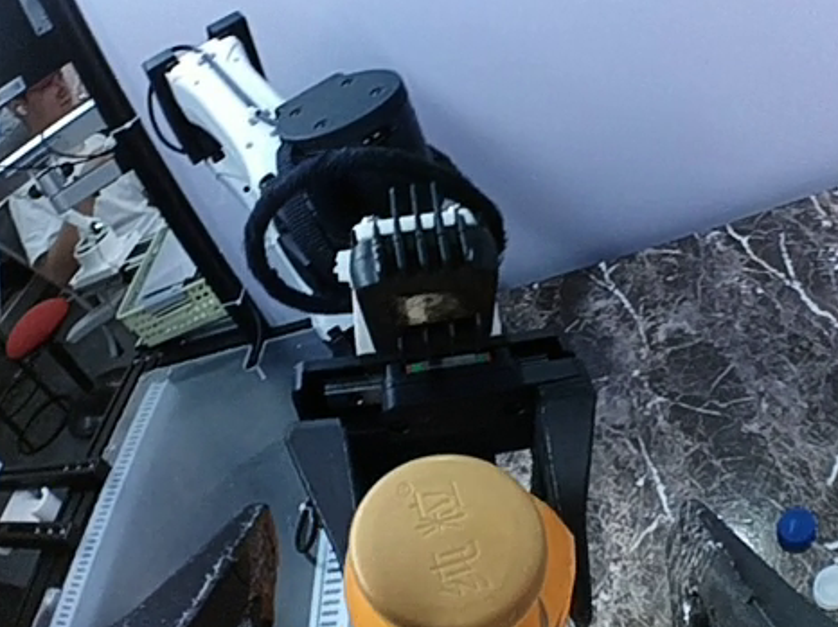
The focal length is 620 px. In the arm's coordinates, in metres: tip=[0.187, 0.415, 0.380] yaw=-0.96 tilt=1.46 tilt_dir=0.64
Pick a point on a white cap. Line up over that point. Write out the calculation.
White cap: pixel (837, 584)
Going straight down, the gripper lands at: (500, 573)
Gap right in the picture ≈ 0.148 m
Gap up in the picture ≈ 0.091 m
Picture right, in the arm's axes = (cos(yaw), sin(yaw)) = (cos(-0.96), sin(-0.96)) = (0.574, -0.819)
Picture up, in the arm's axes = (-sin(yaw), cos(yaw)) = (0.819, 0.574)
Move = gap right × picture right + gap up × picture up = 0.148 × (0.574, -0.819) + 0.091 × (0.819, 0.574) = (0.159, -0.069) m
Target = tip + move = (0.187, 0.415) + (0.159, -0.069) = (0.346, 0.346) m
Length of the move = √(0.159² + (-0.069)²) = 0.173 m
Lined up already (within 0.02 m)? 0.173 ≥ 0.02, so no
